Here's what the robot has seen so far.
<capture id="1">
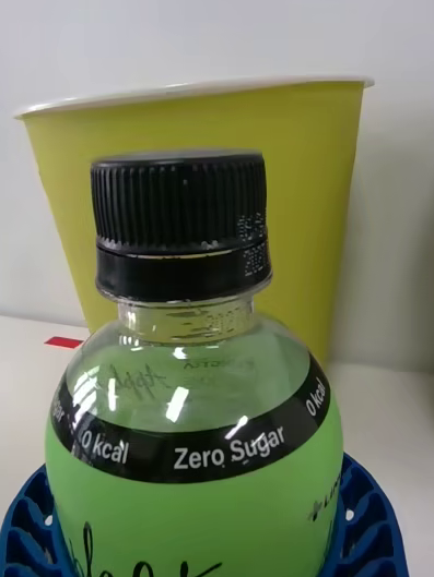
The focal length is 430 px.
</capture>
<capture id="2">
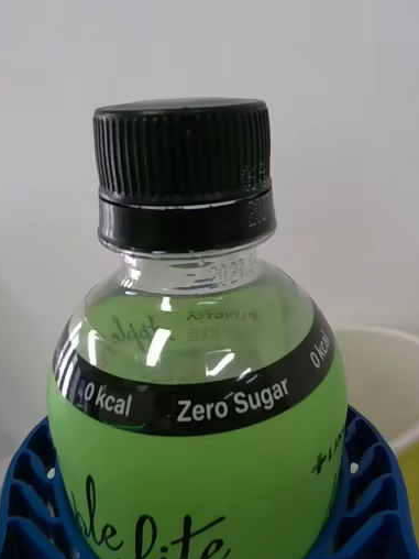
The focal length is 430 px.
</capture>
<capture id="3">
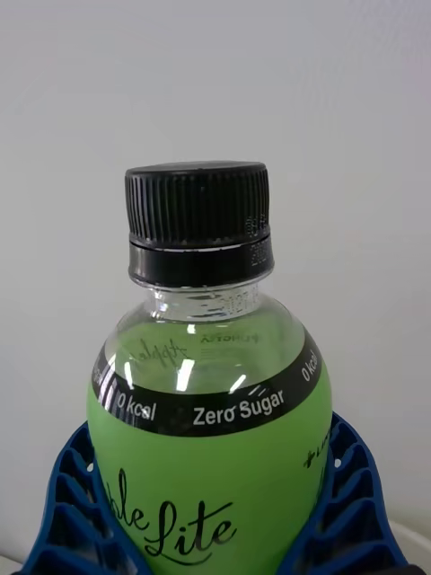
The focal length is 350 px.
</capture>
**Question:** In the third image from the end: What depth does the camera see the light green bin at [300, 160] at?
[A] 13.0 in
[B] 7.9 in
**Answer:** [B] 7.9 in

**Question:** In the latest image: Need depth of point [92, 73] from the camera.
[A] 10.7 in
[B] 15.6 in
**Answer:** [A] 10.7 in

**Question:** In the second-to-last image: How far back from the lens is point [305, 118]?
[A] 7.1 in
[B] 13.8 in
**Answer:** [B] 13.8 in

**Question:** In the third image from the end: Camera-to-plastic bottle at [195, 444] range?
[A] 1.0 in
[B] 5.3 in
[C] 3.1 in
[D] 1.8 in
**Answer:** [C] 3.1 in

